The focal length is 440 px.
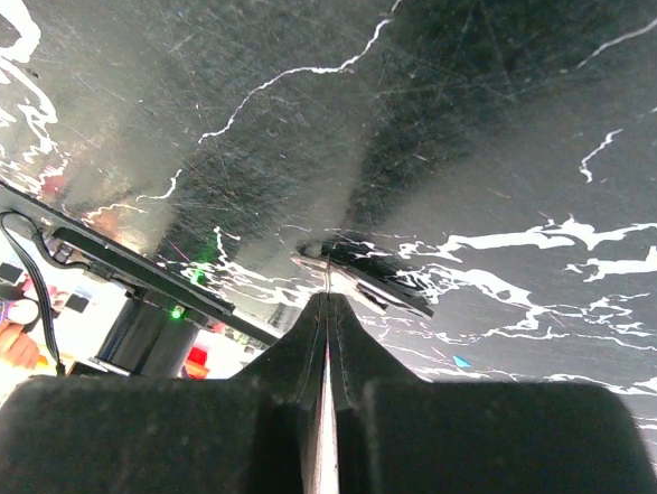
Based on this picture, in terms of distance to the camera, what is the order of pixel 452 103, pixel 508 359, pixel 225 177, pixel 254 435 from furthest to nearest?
1. pixel 508 359
2. pixel 225 177
3. pixel 452 103
4. pixel 254 435

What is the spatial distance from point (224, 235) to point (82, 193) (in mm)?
74

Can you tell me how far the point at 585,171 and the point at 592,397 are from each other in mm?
55

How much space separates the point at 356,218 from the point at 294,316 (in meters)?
0.15

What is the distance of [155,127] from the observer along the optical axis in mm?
117

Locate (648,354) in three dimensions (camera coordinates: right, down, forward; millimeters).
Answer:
(99, 33, 134)

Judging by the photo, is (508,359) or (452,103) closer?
(452,103)

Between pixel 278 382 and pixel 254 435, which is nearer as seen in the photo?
pixel 254 435

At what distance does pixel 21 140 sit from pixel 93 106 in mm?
68

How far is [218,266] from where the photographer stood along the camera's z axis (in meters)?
0.22

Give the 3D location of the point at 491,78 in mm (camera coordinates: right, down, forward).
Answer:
(25, -25, 65)

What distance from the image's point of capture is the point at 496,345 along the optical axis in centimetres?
17.8

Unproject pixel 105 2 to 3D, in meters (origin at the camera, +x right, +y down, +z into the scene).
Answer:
(-0.041, -0.045, 0.081)

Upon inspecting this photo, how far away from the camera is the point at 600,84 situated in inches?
2.35

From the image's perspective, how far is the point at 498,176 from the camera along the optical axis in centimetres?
8.5

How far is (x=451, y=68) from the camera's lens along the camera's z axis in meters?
0.07

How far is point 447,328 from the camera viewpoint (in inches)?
7.16

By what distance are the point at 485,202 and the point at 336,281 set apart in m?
0.09

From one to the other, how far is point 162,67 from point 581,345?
0.15 m

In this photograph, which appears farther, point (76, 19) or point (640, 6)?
point (76, 19)

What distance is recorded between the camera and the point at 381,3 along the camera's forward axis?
2.40 inches

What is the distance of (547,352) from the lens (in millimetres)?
163

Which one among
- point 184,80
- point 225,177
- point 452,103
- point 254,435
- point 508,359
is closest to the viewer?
point 254,435
